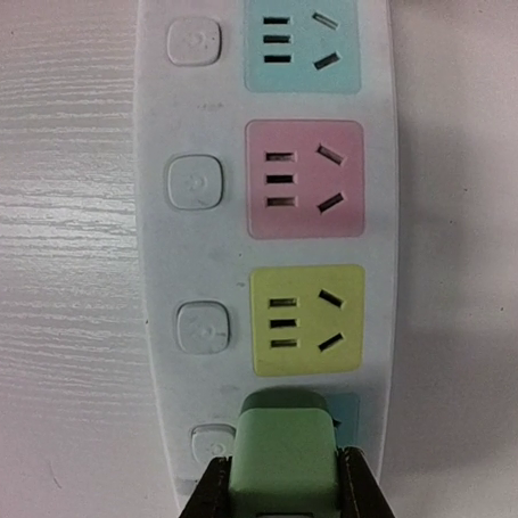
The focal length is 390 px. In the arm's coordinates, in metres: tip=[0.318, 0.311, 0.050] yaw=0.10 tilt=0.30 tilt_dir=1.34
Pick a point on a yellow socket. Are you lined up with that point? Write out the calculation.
Yellow socket: pixel (306, 320)
Going straight down, the gripper lands at: (282, 473)
Error right in the image ≈ 0.011 m
Error up in the image ≈ 0.034 m
Image right, in the arm's axes = (cos(yaw), sin(yaw)) = (cos(0.10), sin(0.10)) = (0.995, 0.100)
Image up, in the arm's axes = (-sin(yaw), cos(yaw)) = (-0.100, 0.995)
Move = error right × image right + error up × image up = 0.011 × (0.995, 0.100) + 0.034 × (-0.100, 0.995) = (0.008, 0.035) m
Goal = tip + move = (0.318, 0.311) + (0.008, 0.035) = (0.326, 0.346) m
Distance to move = √(0.008² + 0.035²) = 0.036 m
Lined up (within 0.02 m)? 0.036 ≥ 0.02, so no
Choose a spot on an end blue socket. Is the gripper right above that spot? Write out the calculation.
End blue socket: pixel (348, 418)
Going straight down, the gripper lands at: (282, 473)
Error right in the image ≈ 0.025 m
Error up in the image ≈ -0.001 m
Image right, in the arm's axes = (cos(yaw), sin(yaw)) = (cos(0.10), sin(0.10)) = (0.995, 0.100)
Image up, in the arm's axes = (-sin(yaw), cos(yaw)) = (-0.100, 0.995)
Move = error right × image right + error up × image up = 0.025 × (0.995, 0.100) + (-0.001) × (-0.100, 0.995) = (0.025, 0.002) m
Goal = tip + move = (0.318, 0.311) + (0.025, 0.002) = (0.343, 0.313) m
Distance to move = √(0.025² + 0.002²) = 0.025 m
Lined up (within 0.02 m)? 0.025 ≥ 0.02, so no
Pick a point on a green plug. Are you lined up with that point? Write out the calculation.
Green plug: pixel (284, 461)
Going straight down, the gripper lands at: (282, 473)
Error right in the image ≈ 0.000 m
Error up in the image ≈ 0.011 m
Image right, in the arm's axes = (cos(yaw), sin(yaw)) = (cos(0.10), sin(0.10)) = (0.995, 0.100)
Image up, in the arm's axes = (-sin(yaw), cos(yaw)) = (-0.100, 0.995)
Move = error right × image right + error up × image up = 0.000 × (0.995, 0.100) + 0.011 × (-0.100, 0.995) = (-0.001, 0.011) m
Goal = tip + move = (0.318, 0.311) + (-0.001, 0.011) = (0.317, 0.322) m
Distance to move = √((-0.001)² + 0.011²) = 0.011 m
Lined up (within 0.02 m)? 0.011 < 0.02, so yes
